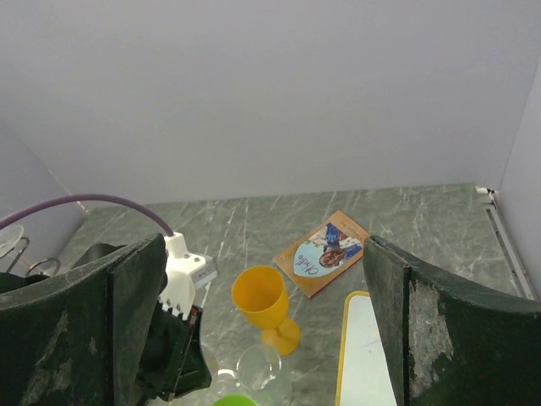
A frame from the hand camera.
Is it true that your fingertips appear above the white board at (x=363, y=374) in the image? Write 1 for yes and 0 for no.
1.
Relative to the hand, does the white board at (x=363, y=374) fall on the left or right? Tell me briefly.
To line up with the white board at (x=363, y=374), the gripper must shift right.
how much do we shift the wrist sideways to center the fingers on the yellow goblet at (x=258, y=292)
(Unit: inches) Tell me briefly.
The left/right gap between the gripper fingers and the yellow goblet at (x=258, y=292) measures 1in left.
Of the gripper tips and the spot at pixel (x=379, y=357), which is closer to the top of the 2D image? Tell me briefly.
The gripper tips are nearer the top of the 2D image than the spot at pixel (x=379, y=357).
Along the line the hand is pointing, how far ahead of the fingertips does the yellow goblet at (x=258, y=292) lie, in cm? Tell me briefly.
The along-axis distance from the fingertips to the yellow goblet at (x=258, y=292) works out to 15cm.
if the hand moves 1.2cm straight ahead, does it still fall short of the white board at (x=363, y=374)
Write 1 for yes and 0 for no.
1
